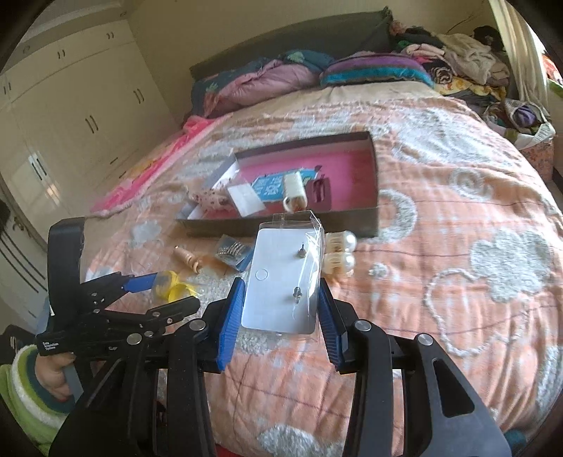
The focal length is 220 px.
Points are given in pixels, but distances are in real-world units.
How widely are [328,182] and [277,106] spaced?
861 mm

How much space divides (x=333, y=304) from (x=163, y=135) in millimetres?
3111

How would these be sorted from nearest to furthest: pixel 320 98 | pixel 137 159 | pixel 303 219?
pixel 303 219 → pixel 320 98 → pixel 137 159

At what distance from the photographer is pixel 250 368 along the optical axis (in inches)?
6.68

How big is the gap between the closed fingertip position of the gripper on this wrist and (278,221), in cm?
4.3

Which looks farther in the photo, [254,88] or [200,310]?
[254,88]

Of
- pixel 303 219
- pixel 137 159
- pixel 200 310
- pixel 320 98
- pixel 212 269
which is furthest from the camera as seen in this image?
pixel 137 159

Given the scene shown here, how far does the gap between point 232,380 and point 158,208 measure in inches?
18.10

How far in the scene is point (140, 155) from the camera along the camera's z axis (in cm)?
213.9

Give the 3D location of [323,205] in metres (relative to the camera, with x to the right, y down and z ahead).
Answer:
(0.052, -0.030, 0.250)

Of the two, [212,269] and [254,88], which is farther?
[254,88]

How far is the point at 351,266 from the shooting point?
19.3 centimetres

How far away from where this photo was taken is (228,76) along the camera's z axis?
3.773ft

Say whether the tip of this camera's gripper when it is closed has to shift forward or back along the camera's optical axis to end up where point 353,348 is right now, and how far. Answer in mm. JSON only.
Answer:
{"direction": "back", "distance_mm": 62}

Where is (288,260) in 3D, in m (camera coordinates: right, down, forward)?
(0.005, 0.017, 0.122)

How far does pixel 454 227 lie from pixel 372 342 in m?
0.211

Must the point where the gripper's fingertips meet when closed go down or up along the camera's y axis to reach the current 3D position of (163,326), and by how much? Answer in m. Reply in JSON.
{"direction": "down", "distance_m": 0.042}

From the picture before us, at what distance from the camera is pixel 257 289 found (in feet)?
0.383

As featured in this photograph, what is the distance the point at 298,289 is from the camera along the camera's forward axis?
0.113 meters

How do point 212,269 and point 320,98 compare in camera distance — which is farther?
point 320,98

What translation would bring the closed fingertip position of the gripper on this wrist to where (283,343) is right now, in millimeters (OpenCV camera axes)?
(2, 68, 50)

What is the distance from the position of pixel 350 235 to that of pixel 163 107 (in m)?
3.201

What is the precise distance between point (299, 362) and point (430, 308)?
0.126 metres

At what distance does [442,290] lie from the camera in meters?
0.152

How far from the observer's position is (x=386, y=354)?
0.185ft

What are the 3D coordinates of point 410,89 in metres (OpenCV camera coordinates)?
(0.555, -0.599, 0.646)

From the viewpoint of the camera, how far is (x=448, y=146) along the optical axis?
29.5cm
